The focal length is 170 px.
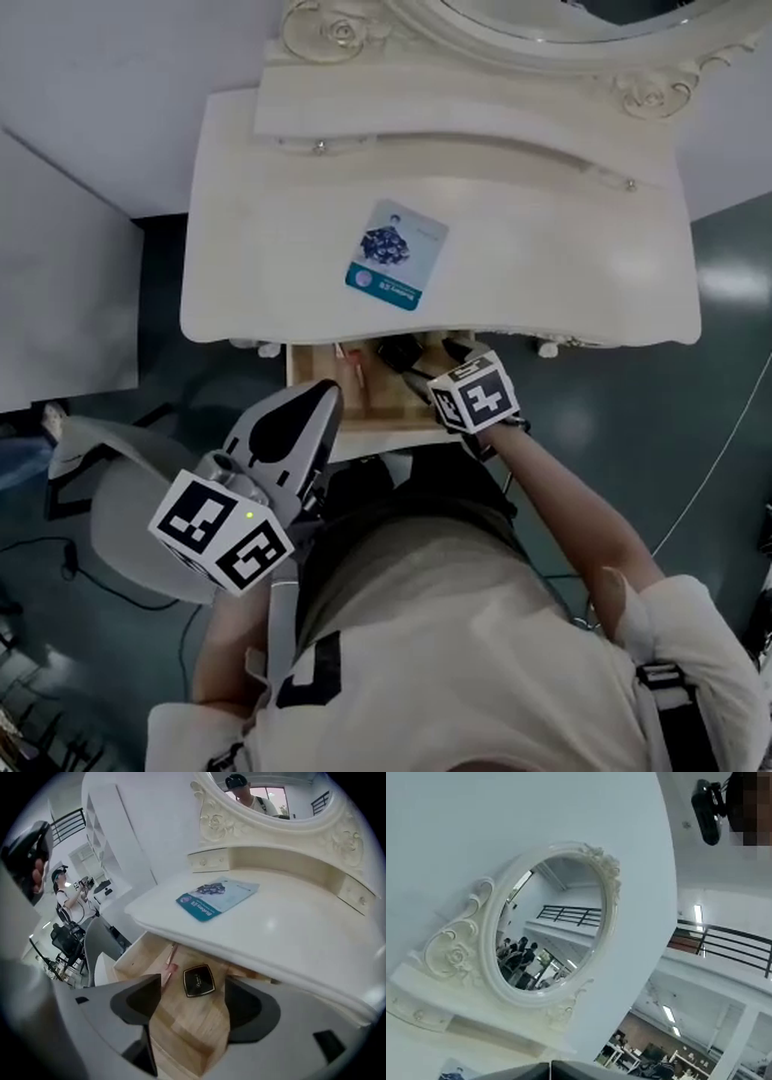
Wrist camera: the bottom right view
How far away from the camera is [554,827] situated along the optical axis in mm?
629

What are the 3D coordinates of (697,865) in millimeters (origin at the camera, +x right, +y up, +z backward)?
(2810, 1574, -3987)

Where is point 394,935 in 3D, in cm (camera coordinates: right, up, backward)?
(-51.0, 1.2, -33.8)

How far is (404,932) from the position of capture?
35.7 centimetres

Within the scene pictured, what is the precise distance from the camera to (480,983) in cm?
47.3

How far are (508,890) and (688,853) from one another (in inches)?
188.70

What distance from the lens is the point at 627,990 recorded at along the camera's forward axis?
1058 mm

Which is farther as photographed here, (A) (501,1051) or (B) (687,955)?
(B) (687,955)

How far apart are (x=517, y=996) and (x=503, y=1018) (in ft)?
0.31

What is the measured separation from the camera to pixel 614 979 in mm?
934

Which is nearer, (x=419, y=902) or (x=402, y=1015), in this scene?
(x=402, y=1015)

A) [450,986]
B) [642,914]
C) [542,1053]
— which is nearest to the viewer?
[450,986]

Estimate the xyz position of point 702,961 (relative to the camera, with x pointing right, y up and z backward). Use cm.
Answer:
(206.0, -47.9, -264.8)

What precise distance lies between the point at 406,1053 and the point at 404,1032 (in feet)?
0.20

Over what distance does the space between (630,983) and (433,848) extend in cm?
115.8

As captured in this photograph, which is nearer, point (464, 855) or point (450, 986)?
point (450, 986)

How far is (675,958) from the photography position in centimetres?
292.7

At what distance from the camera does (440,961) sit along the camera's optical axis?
0.39 m

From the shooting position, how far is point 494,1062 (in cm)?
34.4

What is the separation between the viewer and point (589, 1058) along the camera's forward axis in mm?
946

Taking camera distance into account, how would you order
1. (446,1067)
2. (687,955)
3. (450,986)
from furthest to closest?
(687,955) → (450,986) → (446,1067)

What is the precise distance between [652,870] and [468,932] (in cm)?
102.2

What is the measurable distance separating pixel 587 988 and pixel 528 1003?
0.31m
